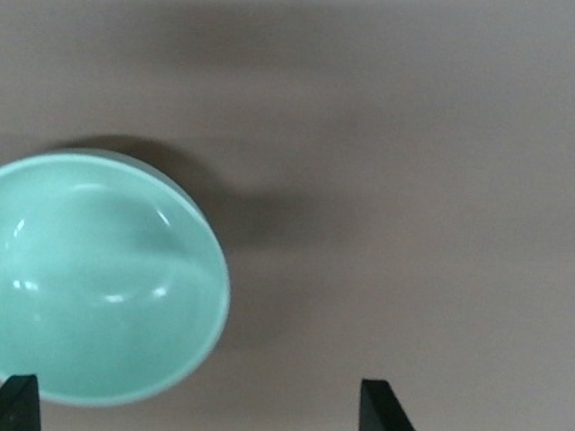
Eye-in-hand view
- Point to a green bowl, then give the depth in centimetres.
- (79, 282), 28.9 cm
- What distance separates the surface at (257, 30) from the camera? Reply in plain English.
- The surface at (257, 30) sits 25.2 cm from the camera.
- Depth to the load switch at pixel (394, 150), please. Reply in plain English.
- This photo doesn't show any load switch.
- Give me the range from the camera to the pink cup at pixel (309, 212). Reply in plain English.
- I can't find the pink cup in this picture.
